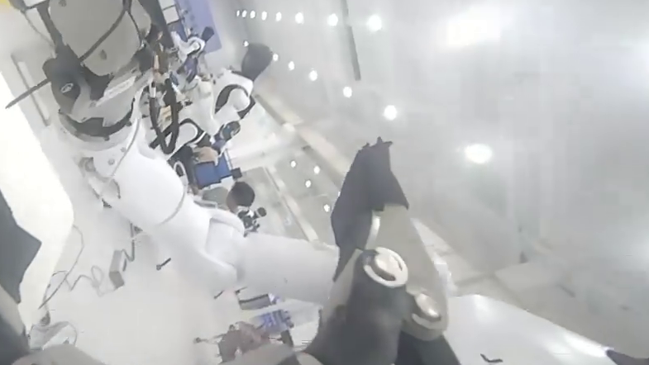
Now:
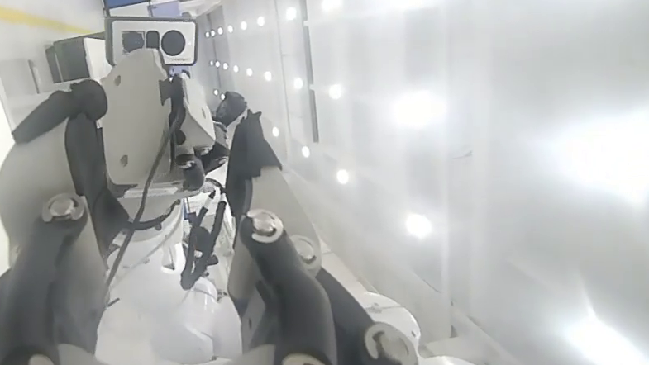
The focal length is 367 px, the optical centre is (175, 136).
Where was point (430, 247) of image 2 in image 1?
[492, 173]
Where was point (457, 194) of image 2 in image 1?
[520, 115]
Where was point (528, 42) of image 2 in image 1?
out of view
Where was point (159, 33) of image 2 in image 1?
moved
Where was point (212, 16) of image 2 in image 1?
out of view
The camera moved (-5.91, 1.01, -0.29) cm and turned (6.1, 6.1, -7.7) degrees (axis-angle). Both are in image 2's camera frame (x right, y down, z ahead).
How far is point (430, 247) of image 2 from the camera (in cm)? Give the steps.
Same point in image 1: (492, 173)
Lens distortion: small
Without the rotation = (492, 173) rotated by (-6.1, -6.1, 7.7) degrees = (426, 246)
Parallax in x = 426 - 430 = -4 px, too small to triangulate
Depth by eye ≈ 482.0 cm
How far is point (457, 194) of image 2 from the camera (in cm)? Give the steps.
Same point in image 1: (520, 115)
Lens distortion: small
Without the rotation = (520, 115) rotated by (-6.1, -6.1, 7.7) degrees = (452, 194)
Parallax in x = 452 - 457 = -5 px, too small to triangulate
Depth by eye ≈ 440.3 cm
